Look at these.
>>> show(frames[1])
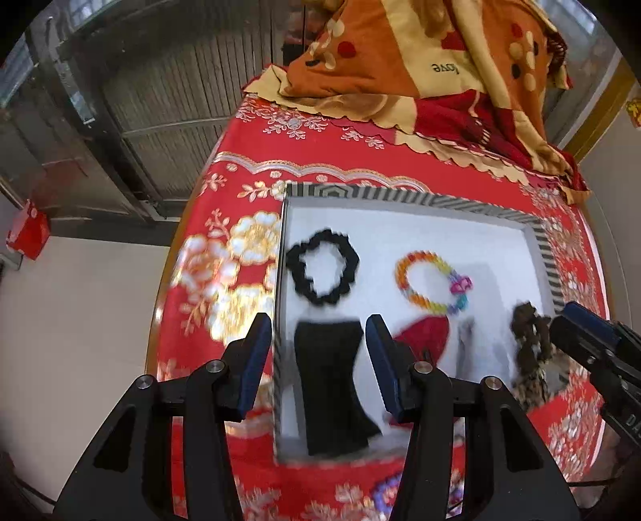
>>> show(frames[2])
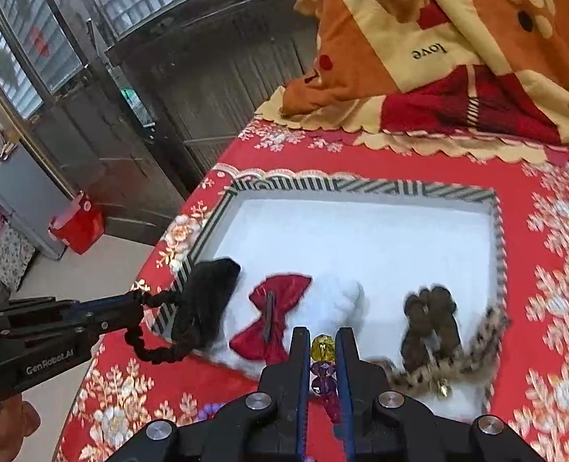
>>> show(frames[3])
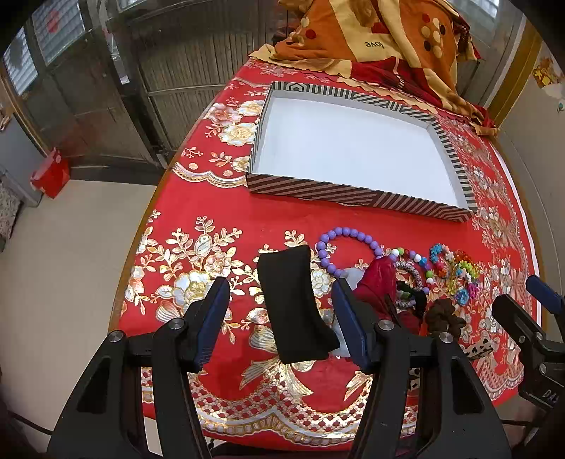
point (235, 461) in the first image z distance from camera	0.148 meters.
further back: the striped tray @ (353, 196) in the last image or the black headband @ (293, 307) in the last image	The striped tray.
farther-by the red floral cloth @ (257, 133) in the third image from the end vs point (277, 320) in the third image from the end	0.115 meters.
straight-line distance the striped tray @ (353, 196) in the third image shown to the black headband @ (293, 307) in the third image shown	0.139 meters.
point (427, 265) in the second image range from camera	0.291 meters.
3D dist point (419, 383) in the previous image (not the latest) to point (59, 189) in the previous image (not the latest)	2.913 meters.
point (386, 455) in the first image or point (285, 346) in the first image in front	Point (386, 455) in the first image.
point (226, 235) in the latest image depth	0.234 meters.
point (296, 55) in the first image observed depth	0.454 meters.
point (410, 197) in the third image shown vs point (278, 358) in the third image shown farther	Point (410, 197) in the third image shown.
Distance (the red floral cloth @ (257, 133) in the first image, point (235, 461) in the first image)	0.363 meters.
